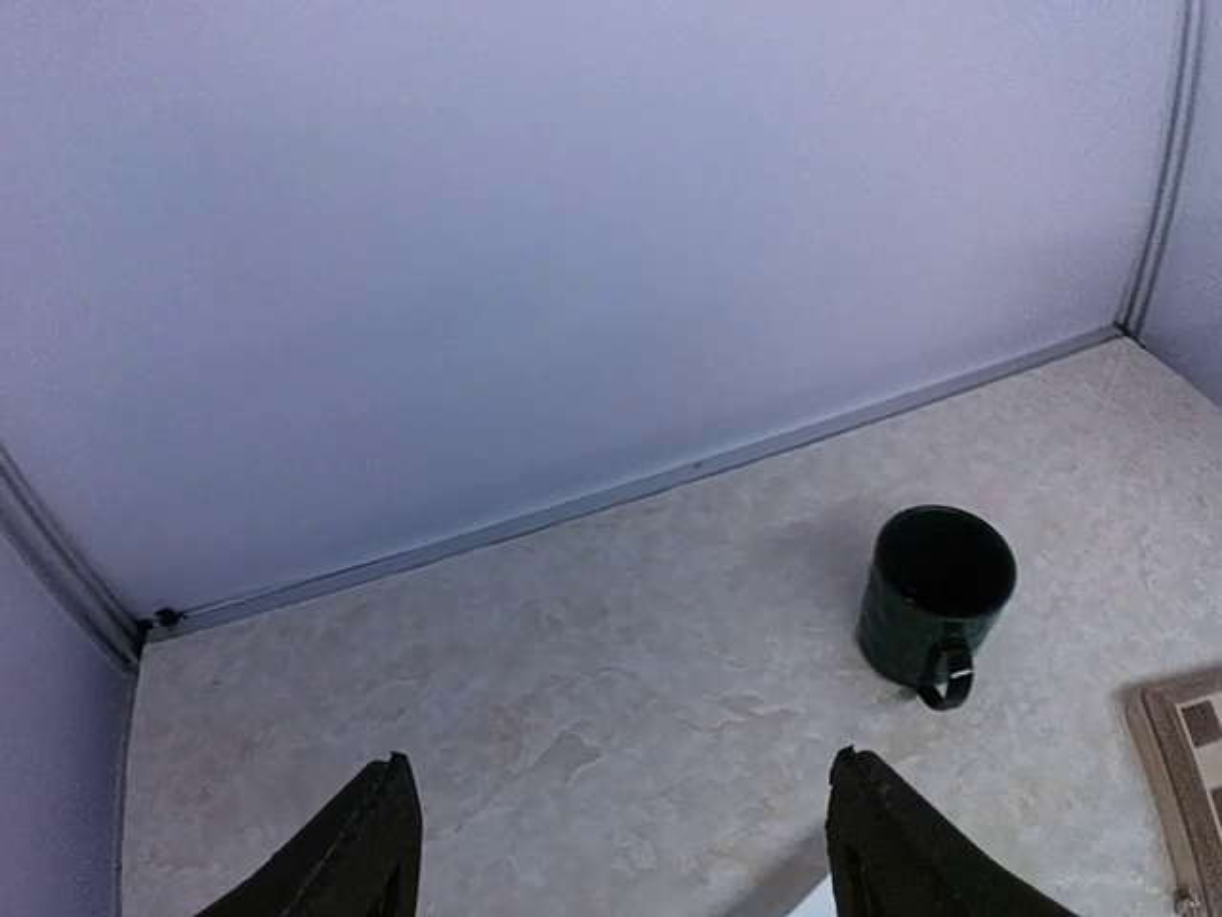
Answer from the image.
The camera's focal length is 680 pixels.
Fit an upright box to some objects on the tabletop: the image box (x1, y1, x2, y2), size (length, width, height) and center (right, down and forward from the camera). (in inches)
- dark green mug: [857, 506, 1016, 711]; [4.5, 3.5, 3.4]; [7.6, 3.8, 14.9] in

